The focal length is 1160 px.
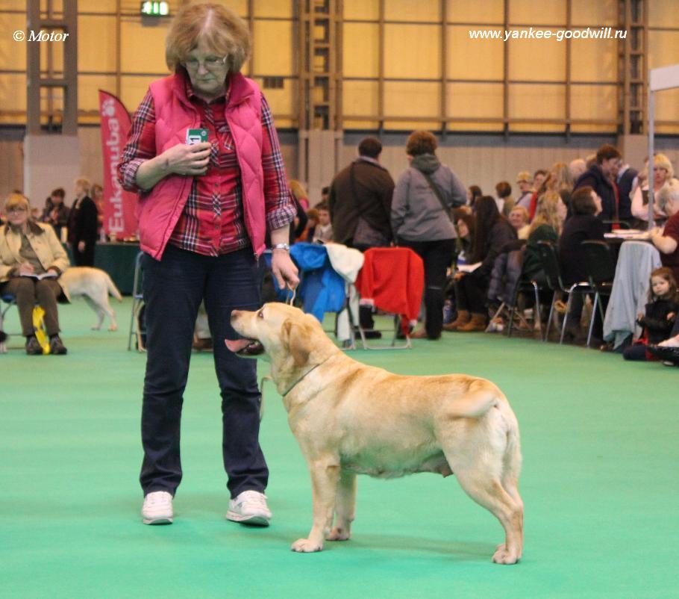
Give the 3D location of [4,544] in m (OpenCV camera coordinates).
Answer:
(-0.97, 0.71, 3.34)

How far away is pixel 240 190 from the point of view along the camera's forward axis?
11.7 ft

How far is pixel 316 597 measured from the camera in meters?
2.82

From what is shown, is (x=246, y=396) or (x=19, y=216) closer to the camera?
(x=246, y=396)

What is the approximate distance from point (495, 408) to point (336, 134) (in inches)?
801

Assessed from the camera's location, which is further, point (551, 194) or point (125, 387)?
point (551, 194)

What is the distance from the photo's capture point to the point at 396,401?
3.20 metres

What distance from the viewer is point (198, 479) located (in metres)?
4.29

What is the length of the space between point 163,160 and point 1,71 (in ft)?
67.6

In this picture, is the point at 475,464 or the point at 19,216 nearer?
the point at 475,464

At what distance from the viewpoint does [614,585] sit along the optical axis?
2936 millimetres

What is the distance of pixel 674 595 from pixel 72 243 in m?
13.3

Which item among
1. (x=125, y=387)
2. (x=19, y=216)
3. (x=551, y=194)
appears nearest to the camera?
(x=125, y=387)

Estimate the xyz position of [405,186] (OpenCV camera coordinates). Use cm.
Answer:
(56, -95, 973)

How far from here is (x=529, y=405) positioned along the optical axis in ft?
20.8

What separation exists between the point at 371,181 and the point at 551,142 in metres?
14.9

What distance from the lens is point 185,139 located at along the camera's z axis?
3.48 meters

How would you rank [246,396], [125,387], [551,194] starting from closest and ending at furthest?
1. [246,396]
2. [125,387]
3. [551,194]

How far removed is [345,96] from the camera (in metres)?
23.4

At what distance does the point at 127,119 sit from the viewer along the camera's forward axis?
16266mm

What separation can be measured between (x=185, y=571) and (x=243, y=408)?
0.74 metres

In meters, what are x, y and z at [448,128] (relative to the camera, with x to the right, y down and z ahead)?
(2.22, -3.49, 23.69)

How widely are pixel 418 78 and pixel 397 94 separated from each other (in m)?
0.55
